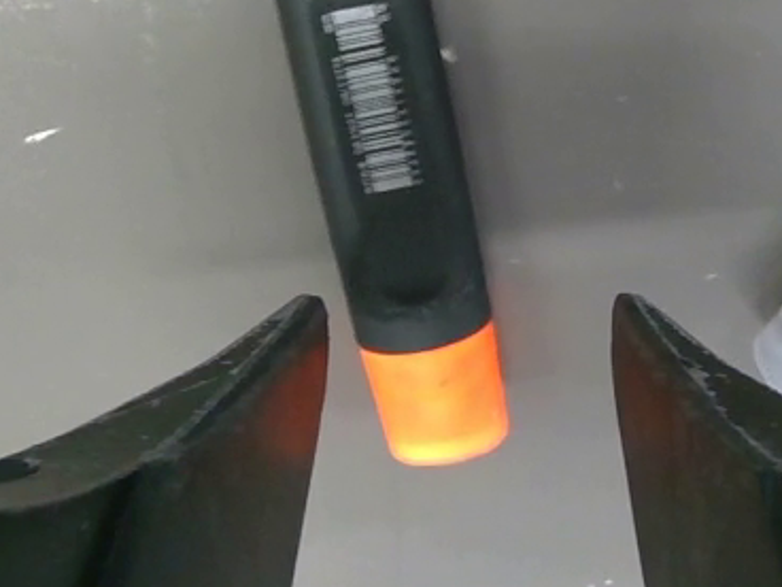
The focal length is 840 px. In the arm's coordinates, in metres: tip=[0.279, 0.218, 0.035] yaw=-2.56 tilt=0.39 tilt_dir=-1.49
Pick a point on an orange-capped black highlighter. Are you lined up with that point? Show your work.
Orange-capped black highlighter: at (387, 220)
Going straight down, the gripper lands at: (459, 288)
Error right in the image ~ -0.013 m
Error up in the image ~ 0.015 m
Image right, in the arm's axes = (cos(yaw), sin(yaw)) = (cos(-2.56), sin(-2.56)) = (-0.836, -0.549)
Image up, in the arm's axes = (-sin(yaw), cos(yaw)) = (0.549, -0.836)
Move = error right * image right + error up * image up = -0.013 * (-0.836, -0.549) + 0.015 * (0.549, -0.836) = (0.019, -0.005) m
Goal = tip + move = (0.279, 0.218) + (0.019, -0.005) = (0.298, 0.213) m
Length of the move = sqrt(0.019**2 + (-0.005)**2) = 0.01965 m
Lined up (within 0.02 m)? 0.01965 < 0.02, so yes
